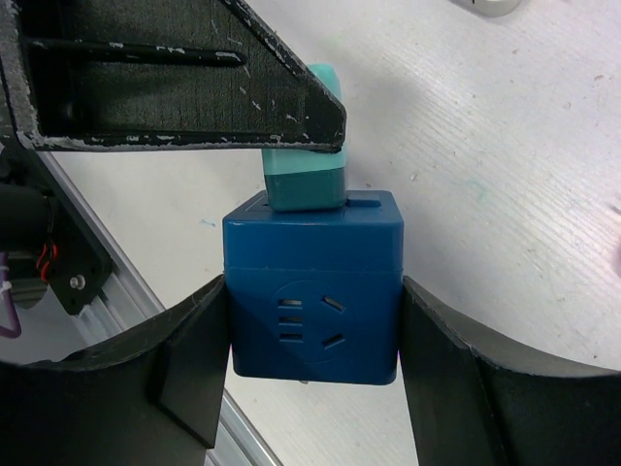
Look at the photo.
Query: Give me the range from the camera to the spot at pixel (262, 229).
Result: The camera is 12.0 cm from the spot at pixel (262, 229).
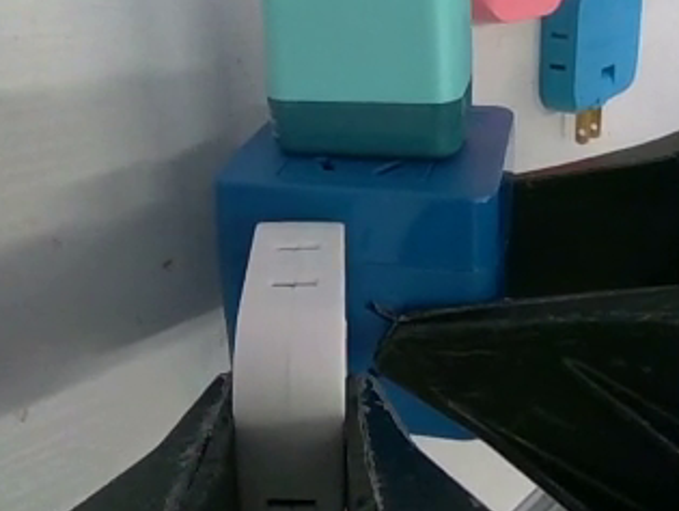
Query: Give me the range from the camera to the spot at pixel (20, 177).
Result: The camera is 17.8 cm from the spot at pixel (20, 177).
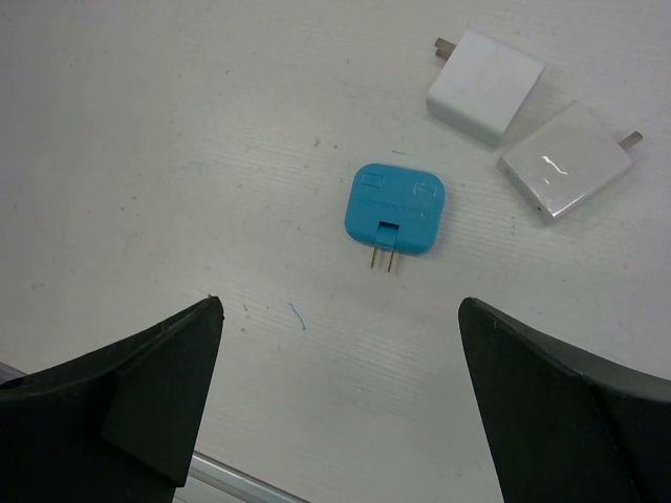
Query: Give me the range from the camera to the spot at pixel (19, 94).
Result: The camera is 39.2 cm from the spot at pixel (19, 94).
